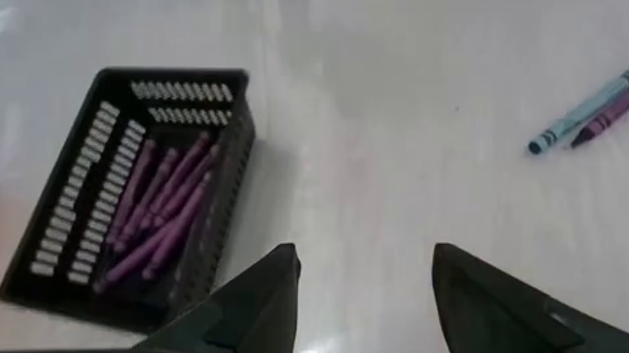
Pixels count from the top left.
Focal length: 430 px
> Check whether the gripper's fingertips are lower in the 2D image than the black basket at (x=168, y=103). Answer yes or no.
Yes.
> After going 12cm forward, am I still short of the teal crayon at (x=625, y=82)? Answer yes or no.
Yes.
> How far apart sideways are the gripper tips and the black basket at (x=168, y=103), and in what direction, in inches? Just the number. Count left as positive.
+4.6
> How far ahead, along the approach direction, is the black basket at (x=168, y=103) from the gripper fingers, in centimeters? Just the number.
19.5
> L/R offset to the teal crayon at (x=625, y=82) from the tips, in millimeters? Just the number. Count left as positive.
-167
